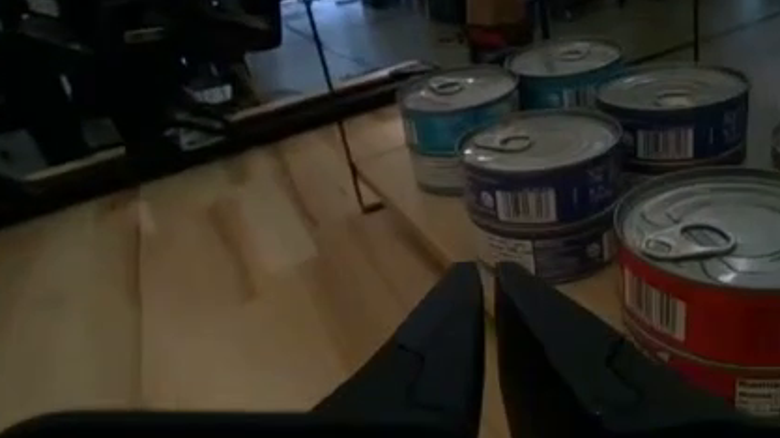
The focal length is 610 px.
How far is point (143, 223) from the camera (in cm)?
58.9
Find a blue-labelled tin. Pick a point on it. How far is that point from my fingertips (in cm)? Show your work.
Where the fingertips would meet: pixel (486, 286), depth: about 10.9 cm
Blue-labelled tin: pixel (543, 158), depth: about 30.0 cm
Forward = object depth - fingertip depth = 30.0 - 10.9 = 19.1 cm
Right of the fingertips: about 4.7 cm
Down from the fingertips: about -3.1 cm
Straight-line distance = sqrt(forward^2 + right^2 + down^2) = sqrt(19.1^2 + 4.7^2 + (-3.1)^2) = 19.9 cm
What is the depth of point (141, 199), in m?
0.649
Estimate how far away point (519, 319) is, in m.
0.082
